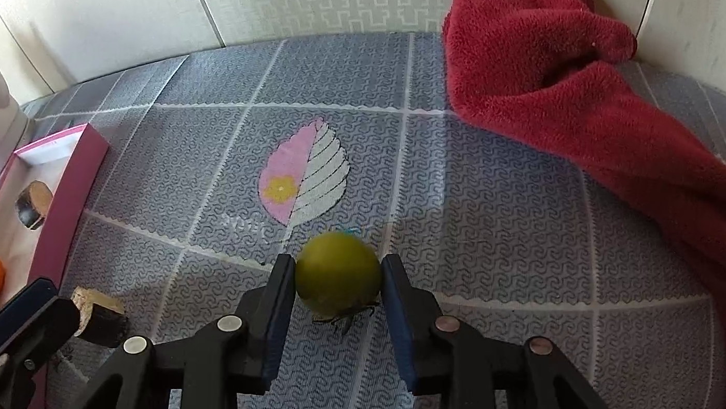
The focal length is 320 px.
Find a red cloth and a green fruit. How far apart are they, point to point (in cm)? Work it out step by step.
Red cloth: pixel (530, 53), depth ≈ 12.1 cm
Green fruit: pixel (337, 268), depth ≈ 10.3 cm
Offset in the image plane ≈ 12.6 cm
Depth offset = 12.1 − 10.3 = 1.8 cm
Distance = √(offset in the image plane² + depth offset²) = √(12.6² + 1.8²) = 12.7 cm
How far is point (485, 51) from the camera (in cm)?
13.2
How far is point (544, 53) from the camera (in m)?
0.12
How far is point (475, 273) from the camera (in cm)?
12.3
